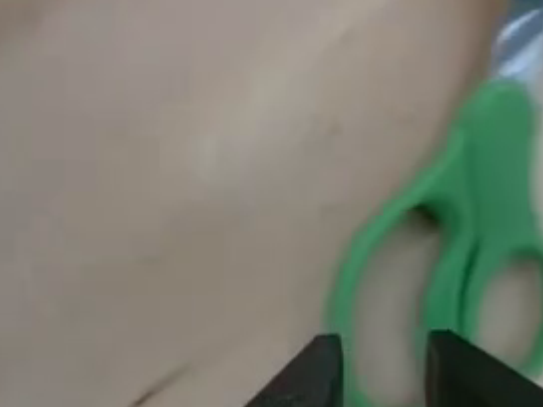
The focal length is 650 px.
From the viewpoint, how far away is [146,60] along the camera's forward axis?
121 millimetres

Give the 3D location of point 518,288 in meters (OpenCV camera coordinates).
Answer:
(0.058, 0.020, 0.148)

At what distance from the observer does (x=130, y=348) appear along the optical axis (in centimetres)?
12.4

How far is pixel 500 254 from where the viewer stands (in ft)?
0.471

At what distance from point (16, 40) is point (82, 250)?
3.7 cm

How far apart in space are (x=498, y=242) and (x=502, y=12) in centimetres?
5.0

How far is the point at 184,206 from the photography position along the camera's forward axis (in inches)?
4.92

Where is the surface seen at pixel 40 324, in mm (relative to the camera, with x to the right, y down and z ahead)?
(-41, 22, 120)

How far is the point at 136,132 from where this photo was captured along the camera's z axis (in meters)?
0.121

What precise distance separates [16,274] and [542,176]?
11.3cm

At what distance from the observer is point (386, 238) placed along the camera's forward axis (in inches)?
5.39

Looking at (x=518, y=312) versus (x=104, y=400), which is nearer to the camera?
(x=104, y=400)

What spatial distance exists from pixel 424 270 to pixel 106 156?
0.231 ft

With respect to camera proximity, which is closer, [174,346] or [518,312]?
[174,346]

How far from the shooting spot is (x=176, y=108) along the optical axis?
0.123 m

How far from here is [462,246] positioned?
0.141 metres

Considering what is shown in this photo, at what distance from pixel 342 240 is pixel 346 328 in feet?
0.062

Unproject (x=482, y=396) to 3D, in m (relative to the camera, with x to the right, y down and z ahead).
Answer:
(0.026, 0.024, 0.076)

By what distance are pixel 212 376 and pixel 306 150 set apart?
1.93 inches

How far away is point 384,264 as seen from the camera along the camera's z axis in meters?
0.137
